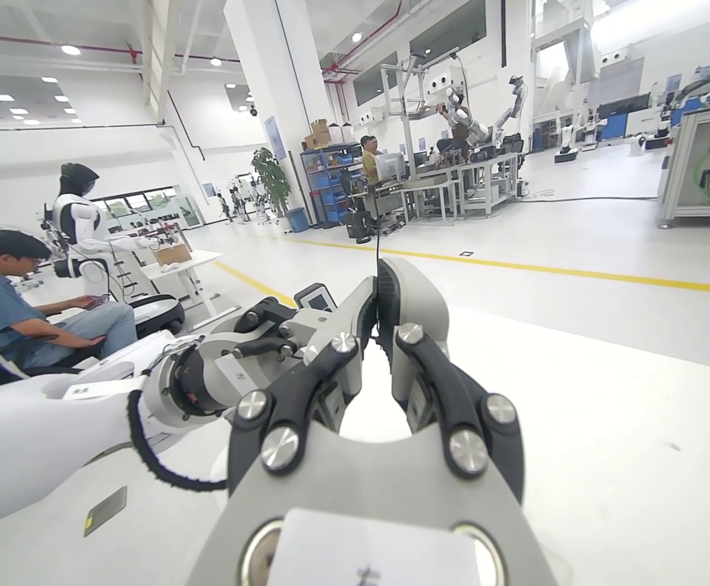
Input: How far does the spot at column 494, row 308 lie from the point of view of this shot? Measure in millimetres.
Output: 1753 mm
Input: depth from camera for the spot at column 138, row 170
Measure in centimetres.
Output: 592.4 cm
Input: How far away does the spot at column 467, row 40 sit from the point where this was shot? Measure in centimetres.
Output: 533.7 cm
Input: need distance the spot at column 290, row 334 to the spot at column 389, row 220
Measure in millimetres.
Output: 4529 mm
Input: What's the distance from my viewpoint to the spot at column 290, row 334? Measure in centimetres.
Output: 16.0 cm
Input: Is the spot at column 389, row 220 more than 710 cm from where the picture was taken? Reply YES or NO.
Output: NO
